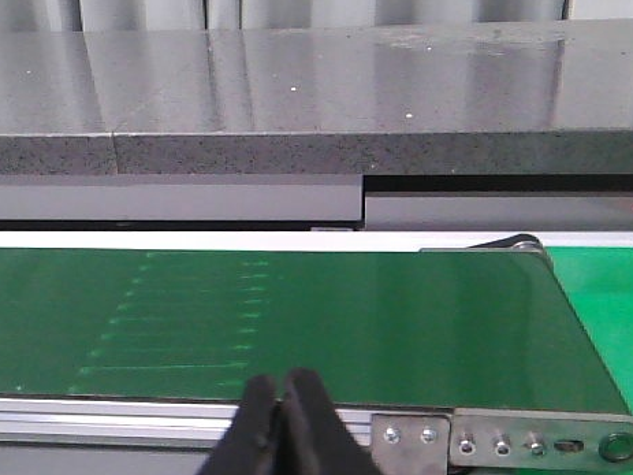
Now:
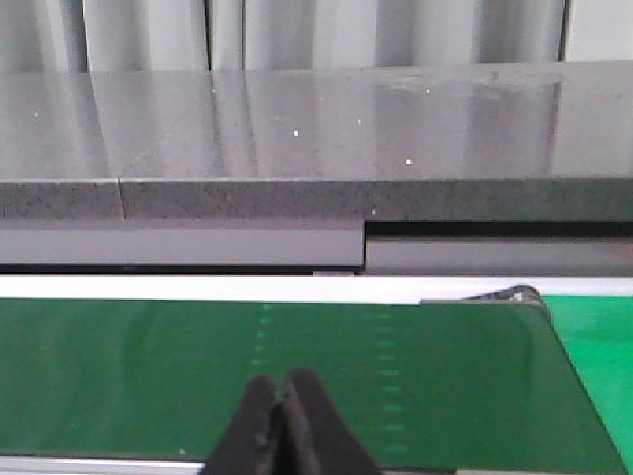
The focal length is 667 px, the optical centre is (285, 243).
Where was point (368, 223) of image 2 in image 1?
[367, 178]
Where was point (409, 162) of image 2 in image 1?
[409, 116]
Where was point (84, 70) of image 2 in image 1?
[77, 30]
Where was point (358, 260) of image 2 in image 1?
[357, 216]
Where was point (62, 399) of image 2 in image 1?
[58, 343]
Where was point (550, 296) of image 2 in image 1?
[552, 247]
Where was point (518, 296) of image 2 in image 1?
[519, 245]
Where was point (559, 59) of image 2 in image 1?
[563, 18]
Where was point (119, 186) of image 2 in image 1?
[113, 140]
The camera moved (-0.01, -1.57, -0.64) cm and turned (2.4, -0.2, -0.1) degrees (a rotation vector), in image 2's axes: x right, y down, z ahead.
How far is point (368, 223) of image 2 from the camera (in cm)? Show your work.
Same point in image 1: (367, 178)
Lens distortion: small
Corrected for the turn = (367, 178) rotated by (-2.4, 0.2, 0.1) degrees = (369, 206)
Disparity in y = 206 − 223 = -17 px
Pixels from centre = 206 − 243 = -37 px
Depth = (focal length × move down − pixels from centre × move ahead) ÷ disparity = (667 × (-1.57) − (-37) × (-0.64)) ÷ (-17) = (-1047.19 − 23.68) ÷ (-17) = -1070.87 ÷ (-17) = 63.0 cm
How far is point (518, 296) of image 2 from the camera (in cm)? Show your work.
Same point in image 1: (519, 245)
Lens distortion: small
Corrected for the turn = (519, 245) rotated by (-2.4, 0.2, 0.1) degrees = (522, 273)
Disparity in y = 273 − 296 = -23 px
Pixels from centre = 273 − 243 = 30 px
Depth = (focal length × move down − pixels from centre × move ahead) ÷ disparity = (667 × (-1.57) − 30 × (-0.64)) ÷ (-23) = (-1047.19 − (-19.2)) ÷ (-23) = -1027.99 ÷ (-23) = 44.7 cm
